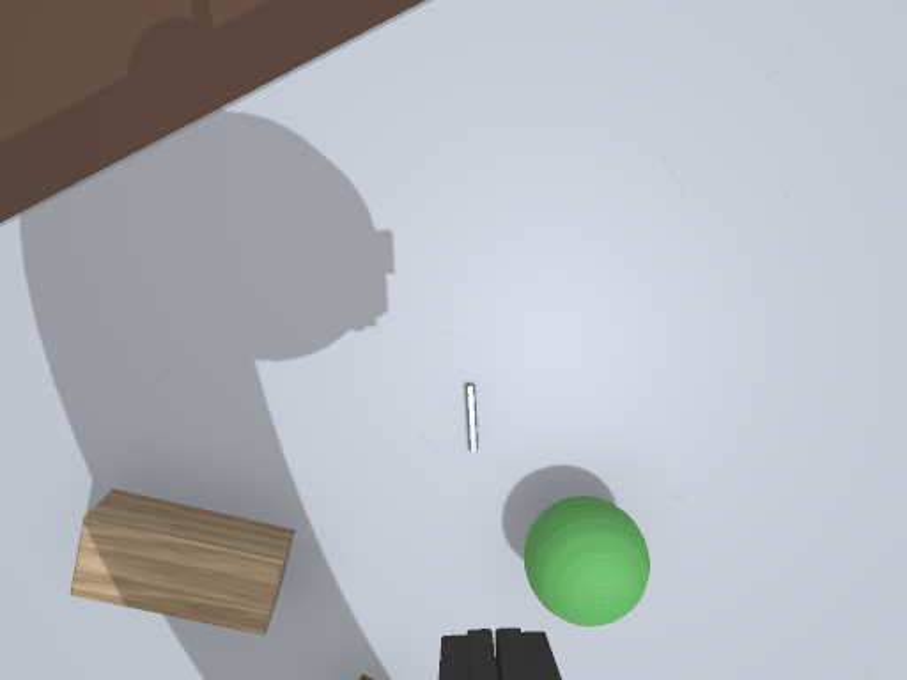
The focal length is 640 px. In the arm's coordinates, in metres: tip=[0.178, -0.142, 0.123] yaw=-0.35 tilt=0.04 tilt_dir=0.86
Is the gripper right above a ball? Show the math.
Ball: at (587, 560)
Where the gripper would land: (451, 394)
Offset right in the image ≈ 0.052 m
Offset up in the image ≈ -0.059 m
Image right, in the arm's axes = (cos(yaw), sin(yaw)) = (cos(-0.35), sin(-0.35)) = (0.939, -0.343)
Image up, in the arm's axes = (-sin(yaw), cos(yaw)) = (0.343, 0.939)
Move = offset right × image right + offset up × image up = 0.052 × (0.939, -0.343) + (-0.059) × (0.343, 0.939) = (0.029, -0.073) m
Target = tip + move = (0.178, -0.142) + (0.029, -0.073) = (0.207, -0.215) m
Length of the move = √(0.029² + (-0.073)²) = 0.079 m
Lined up (within 0.02 m)? 0.079 ≥ 0.02, so no
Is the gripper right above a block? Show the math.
Block: at (181, 562)
Where the gripper would land: (451, 394)
Offset right in the image ≈ -0.123 m
Offset up in the image ≈ -0.062 m
Image right, in the arm's axes = (cos(yaw), sin(yaw)) = (cos(-0.35), sin(-0.35)) = (0.939, -0.343)
Image up, in the arm's axes = (-sin(yaw), cos(yaw)) = (0.343, 0.939)
Move = offset right × image right + offset up × image up = -0.123 × (0.939, -0.343) + (-0.062) × (0.343, 0.939) = (-0.137, -0.016) m
Target = tip + move = (0.178, -0.142) + (-0.137, -0.016) = (0.041, -0.158) m
Length of the move = √((-0.137)² + (-0.016)²) = 0.138 m
Lined up (within 0.02 m)? 0.138 ≥ 0.02, so no
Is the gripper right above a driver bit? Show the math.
Driver bit: at (472, 417)
Where the gripper would land: (451, 394)
Offset right in the image ≈ 0.009 m
Offset up in the image ≈ -0.010 m
Image right, in the arm's axes = (cos(yaw), sin(yaw)) = (cos(-0.35), sin(-0.35)) = (0.939, -0.343)
Image up, in the arm's axes = (-sin(yaw), cos(yaw)) = (0.343, 0.939)
Move = offset right × image right + offset up × image up = 0.009 × (0.939, -0.343) + (-0.010) × (0.343, 0.939) = (0.005, -0.012) m
Target = tip + move = (0.178, -0.142) + (0.005, -0.012) = (0.183, -0.154) m
Length of the move = √(0.005² + (-0.012)²) = 0.013 m
Lined up (within 0.02 m)? 0.013 < 0.02, so yes
